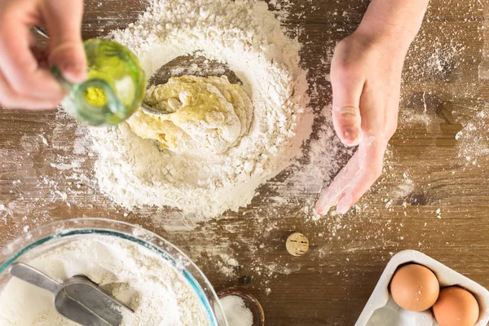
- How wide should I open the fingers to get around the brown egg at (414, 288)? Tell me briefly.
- About 4.3 centimeters, judging by the image.
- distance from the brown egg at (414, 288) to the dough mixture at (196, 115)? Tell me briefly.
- It's about 26.7 centimeters.
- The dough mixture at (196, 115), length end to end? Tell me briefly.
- Estimated 12.4 centimeters.
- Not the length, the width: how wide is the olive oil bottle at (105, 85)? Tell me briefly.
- That'd be about 6.7 centimeters.
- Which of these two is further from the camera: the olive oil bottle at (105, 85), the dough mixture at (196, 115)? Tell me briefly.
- Farther: the dough mixture
